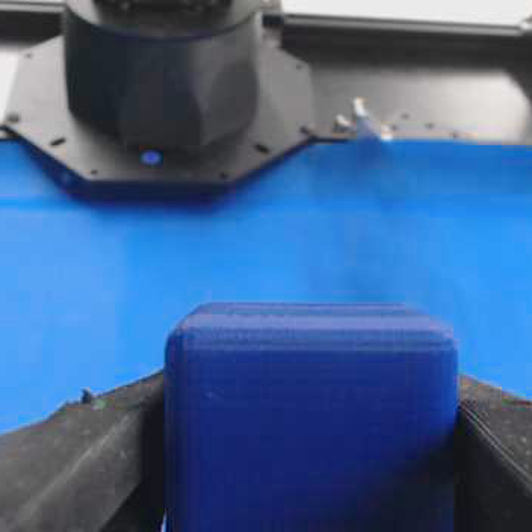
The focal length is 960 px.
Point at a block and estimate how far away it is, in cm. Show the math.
Location: (309, 454)
Opposite edges: (163, 451), (451, 451)
Span in pixels = 451 - 163 = 288 px
True span: about 4.1 cm
Distance = focal length * true span / span in pixels = 960 * 4.1 / 288 = 13.7 cm
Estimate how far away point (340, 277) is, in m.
0.572
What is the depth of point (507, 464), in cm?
11.6
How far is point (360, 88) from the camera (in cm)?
73.0
